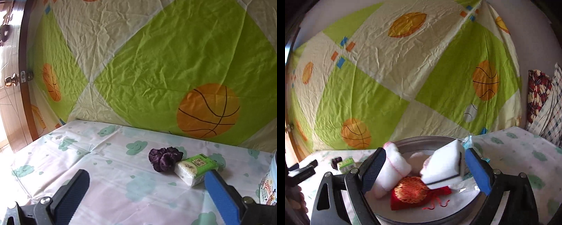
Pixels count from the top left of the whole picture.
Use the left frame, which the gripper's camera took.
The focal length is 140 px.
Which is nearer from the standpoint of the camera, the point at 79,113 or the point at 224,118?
the point at 224,118

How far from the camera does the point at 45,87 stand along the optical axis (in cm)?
52.3

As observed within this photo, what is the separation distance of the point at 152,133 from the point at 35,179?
31.3 cm

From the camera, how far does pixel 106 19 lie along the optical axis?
11.72 inches

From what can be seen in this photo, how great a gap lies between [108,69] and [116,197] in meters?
0.29

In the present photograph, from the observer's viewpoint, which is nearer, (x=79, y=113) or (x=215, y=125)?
(x=215, y=125)

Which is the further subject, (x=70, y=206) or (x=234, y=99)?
(x=234, y=99)

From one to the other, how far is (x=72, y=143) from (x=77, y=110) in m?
0.17

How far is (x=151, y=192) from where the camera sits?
0.19m

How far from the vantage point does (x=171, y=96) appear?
11.90 inches

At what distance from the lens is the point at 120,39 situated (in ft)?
0.99

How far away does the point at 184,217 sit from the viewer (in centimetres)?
13.9

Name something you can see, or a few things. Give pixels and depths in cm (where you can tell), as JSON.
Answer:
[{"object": "purple scrunchie", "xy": [164, 159], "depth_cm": 22.3}, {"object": "green tissue pack", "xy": [196, 169], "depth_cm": 20.0}, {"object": "wooden door", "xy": [14, 89]}]

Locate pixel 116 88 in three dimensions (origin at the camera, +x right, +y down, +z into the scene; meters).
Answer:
(-0.055, -0.062, 0.352)

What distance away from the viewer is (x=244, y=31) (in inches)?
7.36

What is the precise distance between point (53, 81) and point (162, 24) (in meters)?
0.44

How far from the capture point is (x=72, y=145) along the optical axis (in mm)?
326

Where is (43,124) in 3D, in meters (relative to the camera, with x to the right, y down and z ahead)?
(-0.530, 0.045, 0.640)
